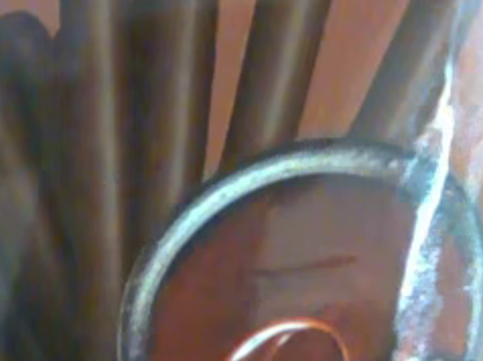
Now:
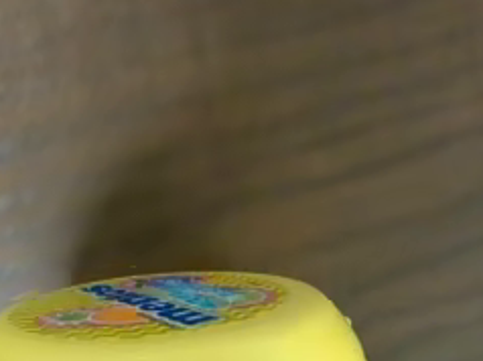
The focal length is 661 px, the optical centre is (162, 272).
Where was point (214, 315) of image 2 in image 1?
out of view
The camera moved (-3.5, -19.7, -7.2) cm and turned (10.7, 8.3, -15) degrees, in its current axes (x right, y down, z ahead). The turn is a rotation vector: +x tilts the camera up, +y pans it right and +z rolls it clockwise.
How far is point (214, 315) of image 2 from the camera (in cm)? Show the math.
Match in image 1: out of view, so can't triangulate
Depth by eye: about 8.4 cm
